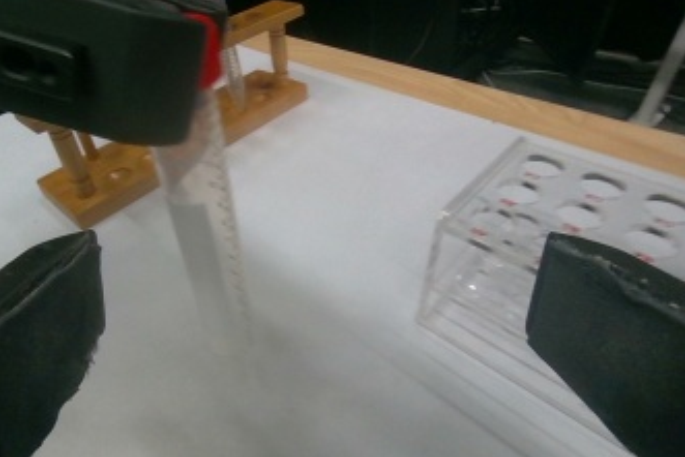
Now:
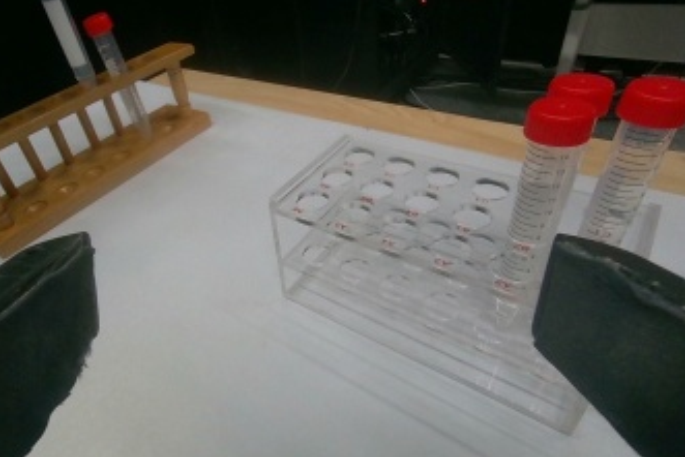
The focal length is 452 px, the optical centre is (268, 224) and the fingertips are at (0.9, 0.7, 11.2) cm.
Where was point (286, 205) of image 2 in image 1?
[460, 223]
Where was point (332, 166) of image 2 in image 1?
[507, 176]
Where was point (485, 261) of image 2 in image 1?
out of view
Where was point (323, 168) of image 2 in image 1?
[497, 178]
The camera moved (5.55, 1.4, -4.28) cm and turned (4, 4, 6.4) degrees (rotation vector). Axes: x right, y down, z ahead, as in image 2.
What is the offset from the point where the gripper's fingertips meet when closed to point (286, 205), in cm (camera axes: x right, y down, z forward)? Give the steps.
Match in image 1: (460, 223)
Lens distortion: small
With the camera's turn undone = (460, 223) rotated by (-4, -4, -6.4) degrees = (424, 235)
Disparity in x = 424 - 286 = 138 px
Pixels from centre = 424 - 268 = 156 px
Depth = (focal length * move right - pixels from centre * move ahead) / disparity = (452 * 5.55 - 156 * (-4.28)) / 138 = (2508.6 - (-667.68)) / 138 = 3176.28 / 138 = 23.0 cm
Right of the camera = (x - centre x) * depth / focal length = (286 - 268) * 23.0 / 452 = 0.9 cm
Down from the camera = (y - centre y) * depth / focal length = (205 - 224) * 23.0 / 452 = -1.0 cm
From the fingertips = (right, down, depth) - fingertips = (0.9, -1.0, 23.0) - (0.9, 0.7, 11.2) = (0.0, -1.7, 11.8) cm
Would closing now pinch that exact spot? no
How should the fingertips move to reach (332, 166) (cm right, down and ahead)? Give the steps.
Match in image 1: (507, 176)
Lens distortion: small
With the camera's turn undone = (507, 176) rotated by (-4, -4, -6.4) degrees = (462, 185)
Disparity in x = 462 - 332 = 130 px
Pixels from centre = 462 - 268 = 194 px
Depth = (focal length * move right - pixels from centre * move ahead) / disparity = (452 * 5.55 - 194 * (-4.28)) / 130 = (2508.6 - (-830.32)) / 130 = 3338.92 / 130 = 25.7 cm
Right of the camera = (x - centre x) * depth / focal length = (332 - 268) * 25.7 / 452 = 3.6 cm
Down from the camera = (y - centre y) * depth / focal length = (166 - 224) * 25.7 / 452 = -3.3 cm
From the fingertips = (right, down, depth) - fingertips = (3.6, -3.3, 25.7) - (0.9, 0.7, 11.2) = (2.7, -4.0, 14.5) cm
Would closing now pinch that exact spot? no
